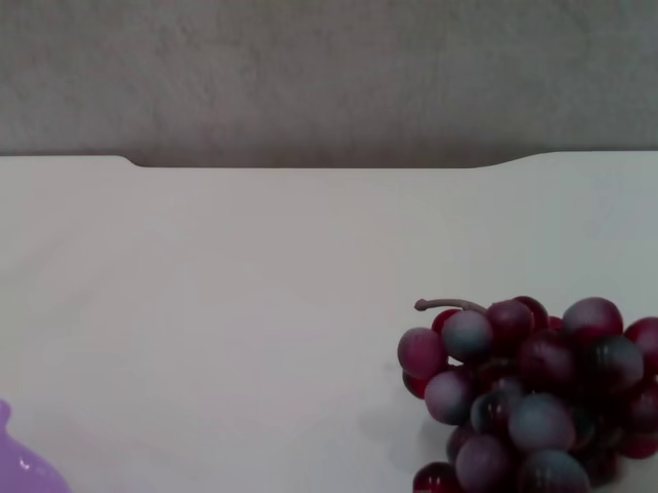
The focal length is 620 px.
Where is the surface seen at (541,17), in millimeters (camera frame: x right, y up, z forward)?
(135, 151, 413)

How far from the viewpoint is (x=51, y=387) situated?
13.07 inches

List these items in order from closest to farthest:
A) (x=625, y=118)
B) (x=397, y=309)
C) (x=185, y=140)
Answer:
(x=397, y=309) < (x=625, y=118) < (x=185, y=140)

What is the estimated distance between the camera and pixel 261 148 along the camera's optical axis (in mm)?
551

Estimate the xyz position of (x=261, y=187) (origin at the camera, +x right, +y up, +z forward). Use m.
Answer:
(-0.059, 0.048, 0.498)

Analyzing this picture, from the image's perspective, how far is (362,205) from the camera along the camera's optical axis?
439 mm

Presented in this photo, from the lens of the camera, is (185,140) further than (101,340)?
Yes

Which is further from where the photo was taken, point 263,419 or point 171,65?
point 171,65

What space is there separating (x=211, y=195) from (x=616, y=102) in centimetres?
30.6

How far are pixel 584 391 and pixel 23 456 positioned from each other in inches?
8.03

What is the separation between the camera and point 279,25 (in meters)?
0.480

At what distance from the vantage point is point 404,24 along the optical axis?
0.446 metres

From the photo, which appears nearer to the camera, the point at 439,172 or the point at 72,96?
the point at 439,172

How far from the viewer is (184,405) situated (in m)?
0.301

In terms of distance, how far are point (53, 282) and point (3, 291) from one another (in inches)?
1.44

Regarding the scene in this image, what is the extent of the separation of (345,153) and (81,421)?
30.2 cm

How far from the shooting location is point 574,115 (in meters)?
0.441

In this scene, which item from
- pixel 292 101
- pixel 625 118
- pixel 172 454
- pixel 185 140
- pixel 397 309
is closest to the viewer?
pixel 172 454

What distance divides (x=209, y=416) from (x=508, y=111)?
305 mm

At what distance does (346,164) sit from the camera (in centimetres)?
52.8

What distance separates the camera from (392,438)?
10.28 inches

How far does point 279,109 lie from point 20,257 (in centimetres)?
23.2

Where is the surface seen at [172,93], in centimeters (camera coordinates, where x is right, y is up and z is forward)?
(-14.5, 13.6, 55.5)
